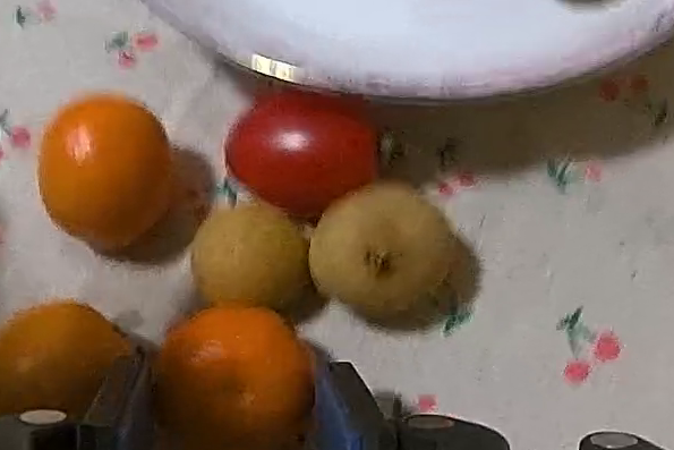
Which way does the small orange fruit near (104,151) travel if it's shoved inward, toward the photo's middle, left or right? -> right
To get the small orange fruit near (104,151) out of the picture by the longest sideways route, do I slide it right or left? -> right
